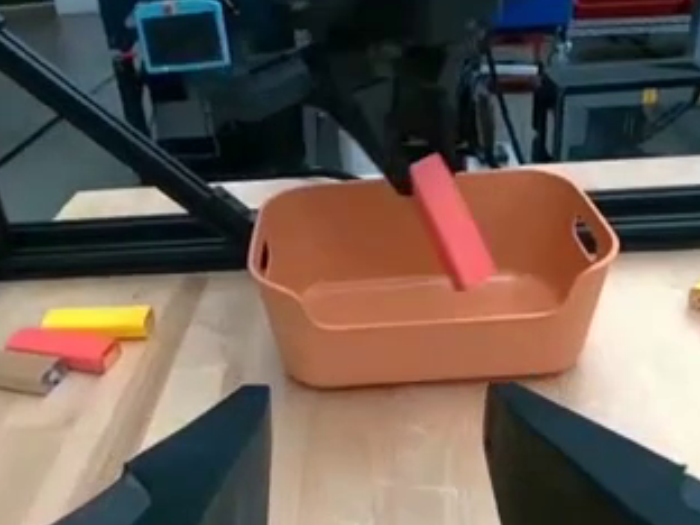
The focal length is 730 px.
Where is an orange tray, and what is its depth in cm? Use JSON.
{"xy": [353, 308], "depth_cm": 49.6}
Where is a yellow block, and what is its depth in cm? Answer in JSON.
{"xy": [124, 319], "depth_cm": 49.5}
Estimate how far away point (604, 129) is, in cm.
204.0
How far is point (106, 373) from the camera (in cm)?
46.8
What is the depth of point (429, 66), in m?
0.363
